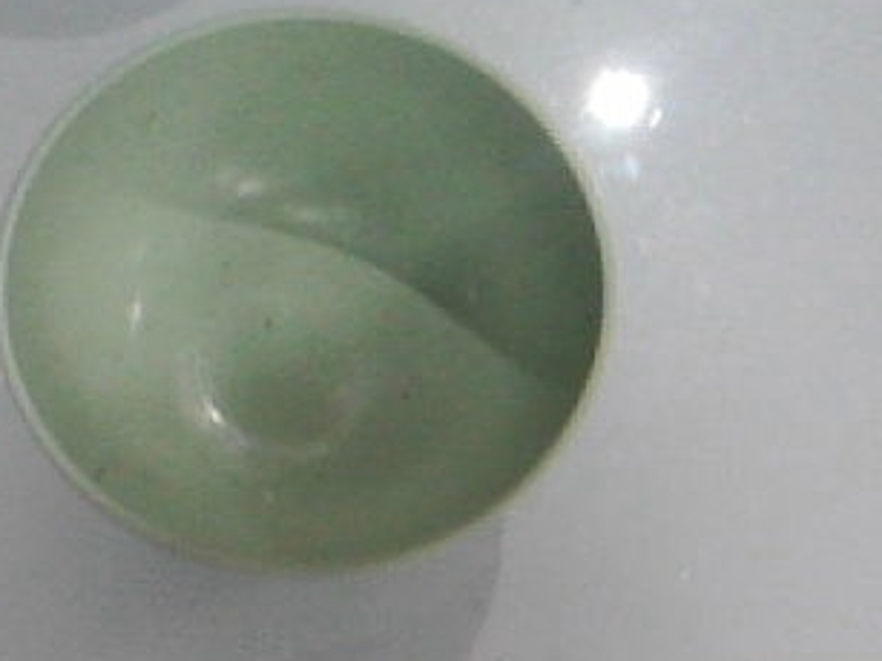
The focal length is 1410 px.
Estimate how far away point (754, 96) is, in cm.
38.9
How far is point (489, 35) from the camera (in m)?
0.392
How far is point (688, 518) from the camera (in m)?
0.355
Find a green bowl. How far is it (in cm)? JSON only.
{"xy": [303, 283], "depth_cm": 35.4}
